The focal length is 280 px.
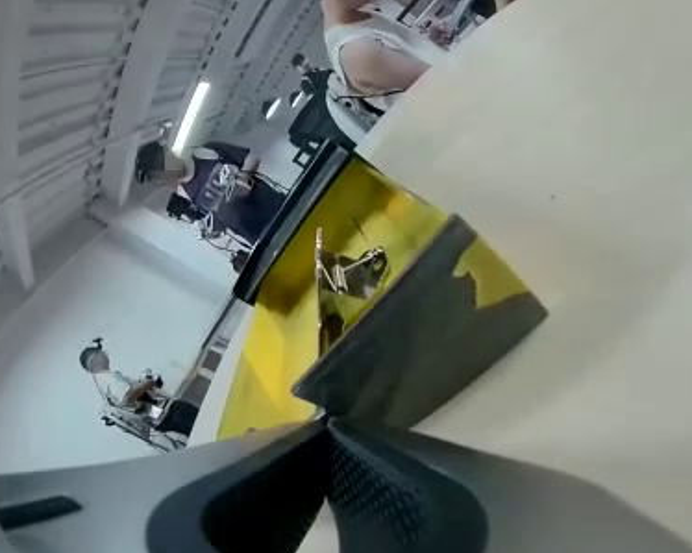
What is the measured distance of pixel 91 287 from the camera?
2.53 metres

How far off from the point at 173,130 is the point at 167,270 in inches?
72.69

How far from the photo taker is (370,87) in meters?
0.75

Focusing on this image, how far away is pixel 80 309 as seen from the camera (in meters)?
2.32

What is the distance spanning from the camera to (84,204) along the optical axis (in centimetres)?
267.7

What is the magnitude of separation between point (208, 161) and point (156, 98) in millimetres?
2889

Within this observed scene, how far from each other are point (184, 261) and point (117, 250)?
897 mm

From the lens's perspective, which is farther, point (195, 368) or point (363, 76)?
point (195, 368)

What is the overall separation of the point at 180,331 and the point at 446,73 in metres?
3.61

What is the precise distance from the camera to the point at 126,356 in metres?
2.48

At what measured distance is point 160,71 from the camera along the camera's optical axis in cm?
209.1

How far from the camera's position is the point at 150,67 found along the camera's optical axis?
6.545 ft

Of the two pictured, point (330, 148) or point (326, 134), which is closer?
point (330, 148)

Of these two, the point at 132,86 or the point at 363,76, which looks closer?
the point at 363,76

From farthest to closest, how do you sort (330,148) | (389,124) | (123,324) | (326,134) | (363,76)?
(123,324), (326,134), (363,76), (389,124), (330,148)

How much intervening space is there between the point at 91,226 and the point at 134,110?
1.64 m

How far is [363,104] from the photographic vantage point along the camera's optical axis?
0.83m

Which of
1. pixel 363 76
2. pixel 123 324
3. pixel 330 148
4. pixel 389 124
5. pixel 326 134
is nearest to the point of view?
pixel 330 148

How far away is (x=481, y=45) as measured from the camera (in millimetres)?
323

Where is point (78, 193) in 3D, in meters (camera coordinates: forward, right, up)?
(2.451, -3.119, 1.007)

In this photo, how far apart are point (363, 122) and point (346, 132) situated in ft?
0.28

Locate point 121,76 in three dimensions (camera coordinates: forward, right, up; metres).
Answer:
(1.971, -2.194, 2.007)

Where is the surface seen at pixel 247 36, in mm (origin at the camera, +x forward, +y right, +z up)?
(3432, -1483, 3730)
